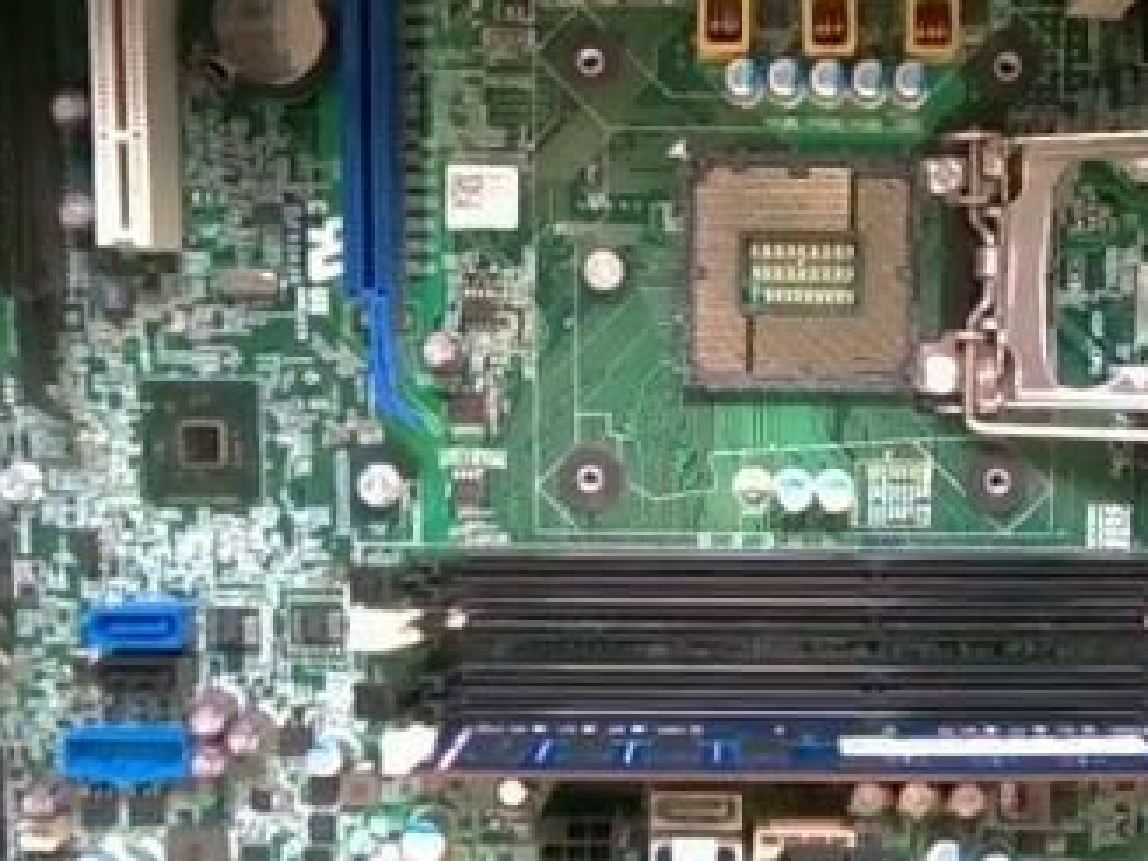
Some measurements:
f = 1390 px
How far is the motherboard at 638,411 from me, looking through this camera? ~25.4 centimeters
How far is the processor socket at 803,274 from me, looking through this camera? ~25.0 centimeters
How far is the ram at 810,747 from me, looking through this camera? ~24.2 centimeters
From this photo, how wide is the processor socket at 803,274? ~4.0 centimeters
